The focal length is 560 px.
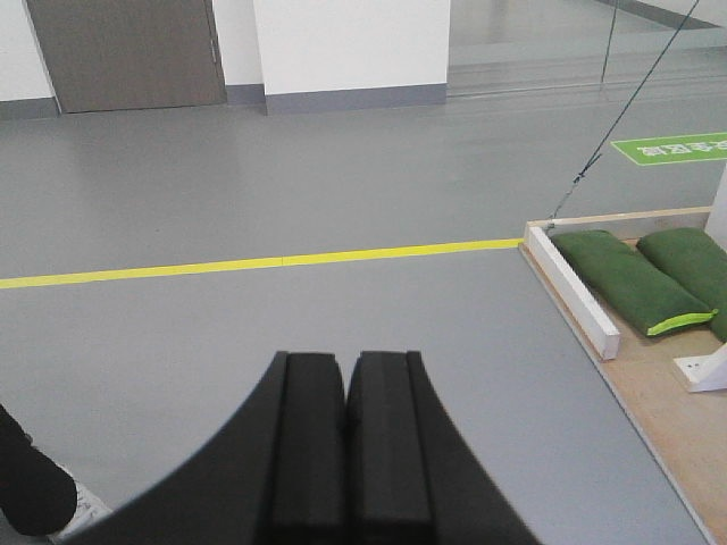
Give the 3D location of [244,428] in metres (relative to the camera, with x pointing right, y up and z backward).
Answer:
(-0.019, -0.034, -0.105)

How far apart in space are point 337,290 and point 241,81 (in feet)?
6.26

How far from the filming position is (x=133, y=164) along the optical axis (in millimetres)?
2553

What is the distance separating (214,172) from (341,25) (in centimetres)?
101.4

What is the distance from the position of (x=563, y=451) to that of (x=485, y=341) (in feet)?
1.14

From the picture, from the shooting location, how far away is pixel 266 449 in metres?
0.10

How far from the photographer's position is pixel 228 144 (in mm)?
2678

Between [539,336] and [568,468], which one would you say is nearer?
[568,468]

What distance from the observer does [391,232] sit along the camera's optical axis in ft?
6.28

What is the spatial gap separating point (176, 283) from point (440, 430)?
1711mm

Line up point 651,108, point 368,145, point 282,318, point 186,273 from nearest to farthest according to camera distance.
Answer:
point 282,318 → point 186,273 → point 368,145 → point 651,108

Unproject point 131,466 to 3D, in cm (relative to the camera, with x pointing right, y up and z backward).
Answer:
(-44.9, -45.1, -116.9)

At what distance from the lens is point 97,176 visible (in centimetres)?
244.9

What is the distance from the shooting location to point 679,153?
2.33m

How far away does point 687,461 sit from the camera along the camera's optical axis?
109.0 cm

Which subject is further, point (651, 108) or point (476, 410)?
point (651, 108)

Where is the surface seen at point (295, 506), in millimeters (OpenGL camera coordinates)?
(-8, -40, -88)

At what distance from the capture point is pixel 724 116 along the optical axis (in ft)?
8.64

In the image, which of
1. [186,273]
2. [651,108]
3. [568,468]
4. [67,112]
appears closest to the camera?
[568,468]

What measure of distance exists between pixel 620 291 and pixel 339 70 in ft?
6.35

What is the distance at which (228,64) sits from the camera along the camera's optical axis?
10.135ft

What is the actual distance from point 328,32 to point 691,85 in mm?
1943
